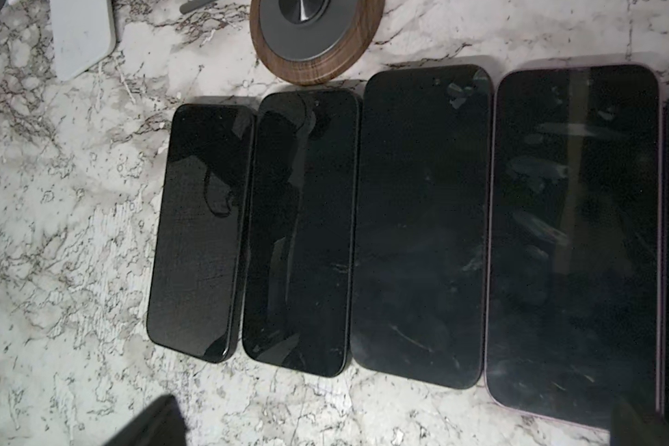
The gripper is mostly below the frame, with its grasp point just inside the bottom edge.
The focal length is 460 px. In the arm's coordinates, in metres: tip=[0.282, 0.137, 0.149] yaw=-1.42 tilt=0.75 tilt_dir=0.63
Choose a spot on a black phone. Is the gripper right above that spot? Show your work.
Black phone: pixel (196, 288)
Where the gripper would land: (499, 328)
Offset right in the picture ≈ -0.186 m
Offset up in the picture ≈ 0.013 m
Picture right, in the arm's axes = (cos(yaw), sin(yaw)) = (cos(-1.42), sin(-1.42)) = (0.150, -0.989)
Picture up, in the arm's axes = (-sin(yaw), cos(yaw)) = (0.989, 0.150)
Move = offset right × picture right + offset up × picture up = -0.186 × (0.150, -0.989) + 0.013 × (0.989, 0.150) = (-0.015, 0.186) m
New position = tip + move = (0.282, 0.137) + (-0.015, 0.186) = (0.267, 0.323) m
Distance to move = √((-0.015)² + 0.186²) = 0.187 m
Lined up (within 0.02 m)? 0.187 ≥ 0.02, so no
